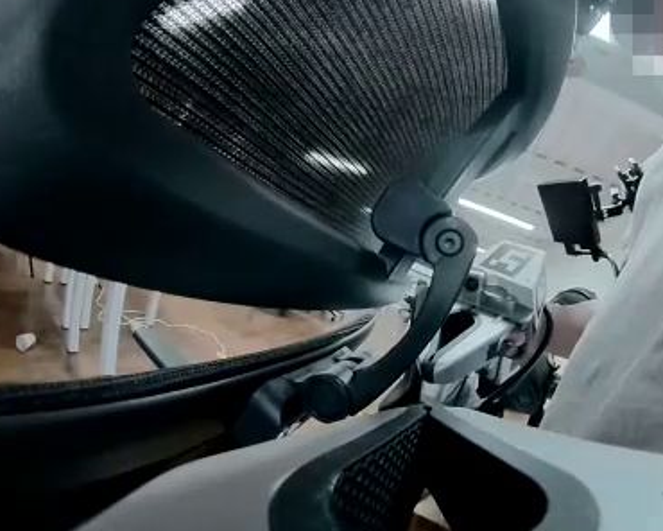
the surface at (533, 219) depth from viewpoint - 3.79 m
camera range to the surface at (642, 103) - 0.83 m
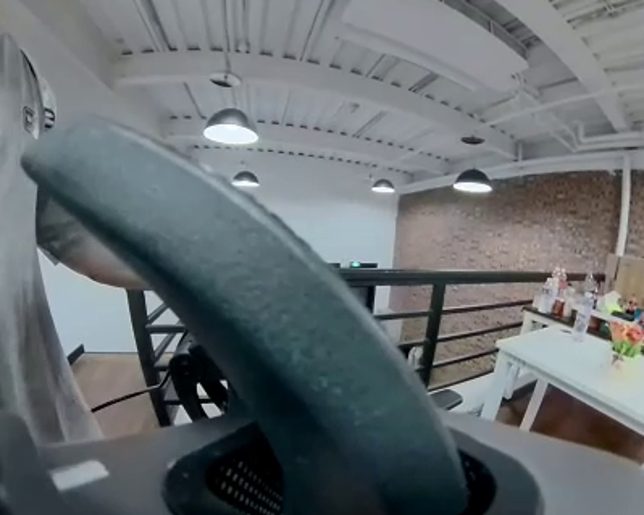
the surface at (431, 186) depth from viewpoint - 5.31 m
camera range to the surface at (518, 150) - 3.16 m
